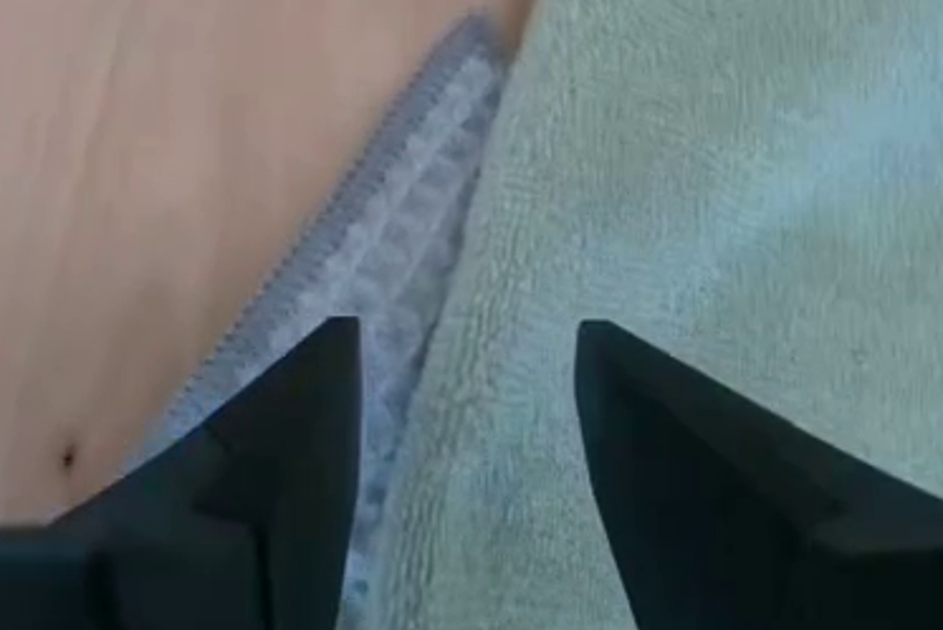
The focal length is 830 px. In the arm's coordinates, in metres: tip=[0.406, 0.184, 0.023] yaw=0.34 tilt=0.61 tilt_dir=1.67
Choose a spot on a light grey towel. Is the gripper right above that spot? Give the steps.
Light grey towel: at (853, 158)
Where the gripper would land: (444, 376)
Error right in the picture ≈ 0.080 m
Error up in the picture ≈ 0.042 m
Picture right, in the arm's axes = (cos(yaw), sin(yaw)) = (cos(0.34), sin(0.34)) = (0.943, 0.333)
Picture up, in the arm's axes = (-sin(yaw), cos(yaw)) = (-0.333, 0.943)
Move = error right × picture right + error up × picture up = 0.080 × (0.943, 0.333) + 0.042 × (-0.333, 0.943) = (0.061, 0.066) m
Target = tip + move = (0.406, 0.184) + (0.061, 0.066) = (0.467, 0.250) m
Length of the move = √(0.061² + 0.066²) = 0.090 m
Lined up (within 0.02 m)? 0.090 ≥ 0.02, so no
